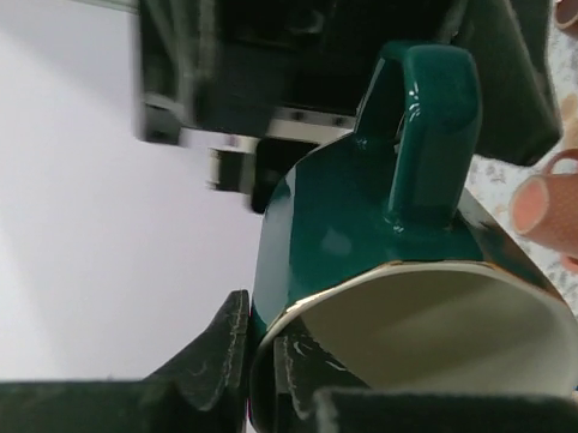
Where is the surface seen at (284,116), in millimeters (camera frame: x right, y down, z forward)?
(-2, -45, 214)

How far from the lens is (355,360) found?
0.148m

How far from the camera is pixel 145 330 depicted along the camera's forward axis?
1.851 ft

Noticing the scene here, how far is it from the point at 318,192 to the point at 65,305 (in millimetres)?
523

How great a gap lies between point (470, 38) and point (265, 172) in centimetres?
13.1

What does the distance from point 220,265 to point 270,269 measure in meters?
0.503

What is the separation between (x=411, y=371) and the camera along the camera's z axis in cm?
14.9

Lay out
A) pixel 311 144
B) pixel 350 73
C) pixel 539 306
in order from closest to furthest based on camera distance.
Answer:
pixel 539 306, pixel 350 73, pixel 311 144

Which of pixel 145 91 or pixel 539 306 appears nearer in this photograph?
pixel 539 306

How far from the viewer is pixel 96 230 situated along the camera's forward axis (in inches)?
23.76

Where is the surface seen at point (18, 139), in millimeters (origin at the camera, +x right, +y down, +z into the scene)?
(-374, -107, 633)

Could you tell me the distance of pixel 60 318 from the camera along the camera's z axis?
1.806 ft

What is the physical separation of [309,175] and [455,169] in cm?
5.1

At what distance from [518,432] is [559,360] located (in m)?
0.106

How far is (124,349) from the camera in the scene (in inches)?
21.65

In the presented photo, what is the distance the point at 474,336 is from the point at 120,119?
640 millimetres

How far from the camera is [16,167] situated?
0.617 m

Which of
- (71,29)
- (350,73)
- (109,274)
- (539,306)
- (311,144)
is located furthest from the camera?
(71,29)

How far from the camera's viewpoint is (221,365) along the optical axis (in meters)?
0.086

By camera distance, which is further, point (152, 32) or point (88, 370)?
point (88, 370)

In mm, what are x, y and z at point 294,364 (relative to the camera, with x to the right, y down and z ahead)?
(1, 28, 88)

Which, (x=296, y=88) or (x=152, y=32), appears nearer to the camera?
(x=152, y=32)

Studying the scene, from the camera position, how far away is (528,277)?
0.106 m
